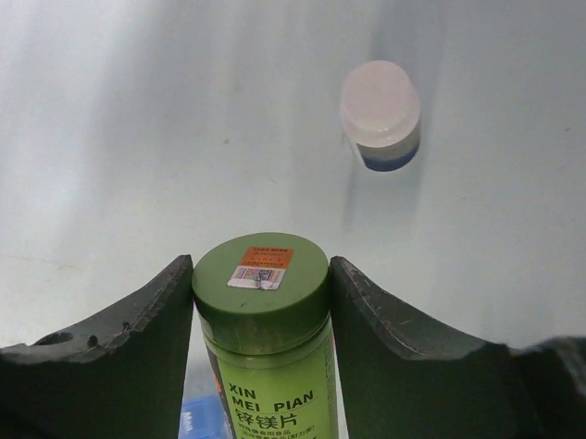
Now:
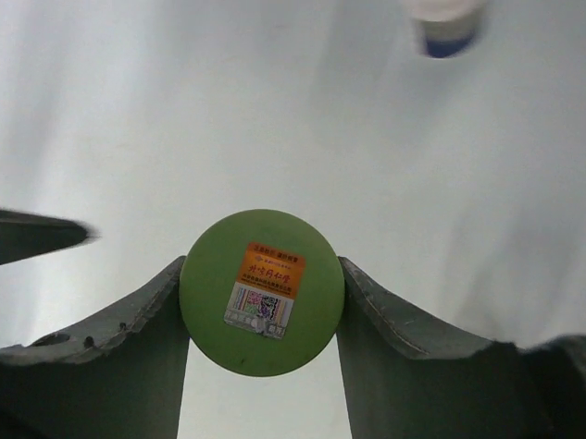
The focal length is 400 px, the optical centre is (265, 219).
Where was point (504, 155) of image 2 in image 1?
[458, 264]
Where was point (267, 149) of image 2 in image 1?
hidden
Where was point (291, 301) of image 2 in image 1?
moved
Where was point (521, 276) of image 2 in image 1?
hidden
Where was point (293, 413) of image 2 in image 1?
out of view
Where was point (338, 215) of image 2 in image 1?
hidden
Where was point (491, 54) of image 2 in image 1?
[428, 166]
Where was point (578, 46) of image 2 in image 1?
[505, 158]
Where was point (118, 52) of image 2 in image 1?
[57, 170]
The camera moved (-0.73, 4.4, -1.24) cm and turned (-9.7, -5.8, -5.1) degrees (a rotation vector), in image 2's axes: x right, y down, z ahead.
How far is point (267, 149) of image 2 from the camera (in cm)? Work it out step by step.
Match in image 1: hidden, so can't triangulate
Depth ≈ 35.8 cm
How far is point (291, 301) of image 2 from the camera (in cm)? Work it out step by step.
Match in image 1: it moved, so can't triangulate
Depth ≈ 11.3 cm
